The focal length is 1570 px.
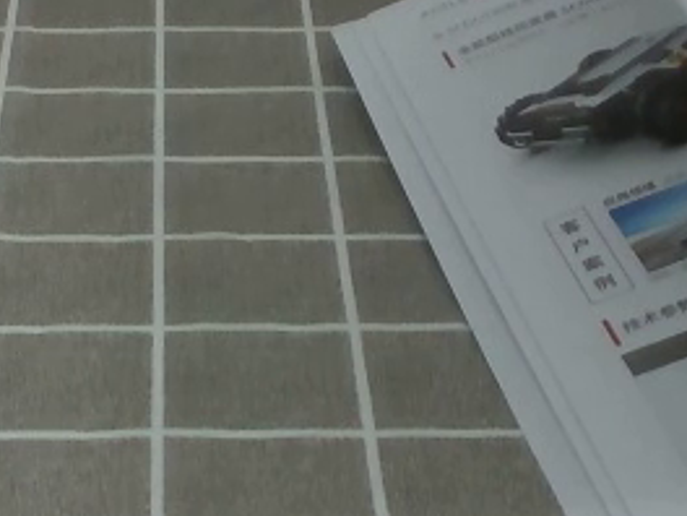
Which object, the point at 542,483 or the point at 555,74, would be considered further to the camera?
the point at 555,74

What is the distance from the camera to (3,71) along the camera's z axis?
0.53 meters

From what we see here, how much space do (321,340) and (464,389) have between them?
0.04 m

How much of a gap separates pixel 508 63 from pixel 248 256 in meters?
0.12

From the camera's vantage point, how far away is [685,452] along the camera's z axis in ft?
1.23

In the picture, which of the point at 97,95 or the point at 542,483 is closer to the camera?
the point at 542,483

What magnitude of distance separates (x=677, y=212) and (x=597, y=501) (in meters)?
0.10

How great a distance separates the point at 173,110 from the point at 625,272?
165 mm

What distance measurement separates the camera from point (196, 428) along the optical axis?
0.38m

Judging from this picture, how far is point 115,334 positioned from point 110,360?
1.1 centimetres

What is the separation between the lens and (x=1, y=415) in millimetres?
385

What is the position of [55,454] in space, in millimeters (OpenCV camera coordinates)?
(-69, 47, 374)

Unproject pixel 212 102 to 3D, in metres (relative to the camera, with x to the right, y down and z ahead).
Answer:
(-0.043, -0.051, 0.518)

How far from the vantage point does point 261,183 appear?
478mm

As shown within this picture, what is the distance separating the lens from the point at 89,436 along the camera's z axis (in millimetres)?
379

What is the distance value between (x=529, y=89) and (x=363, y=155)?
0.178 ft

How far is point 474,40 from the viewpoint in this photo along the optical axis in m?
0.53

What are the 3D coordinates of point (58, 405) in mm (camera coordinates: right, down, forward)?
(-71, 37, 388)

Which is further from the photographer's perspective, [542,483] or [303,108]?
[303,108]

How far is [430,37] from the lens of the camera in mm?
533

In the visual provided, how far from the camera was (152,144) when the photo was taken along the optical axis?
1.624 ft
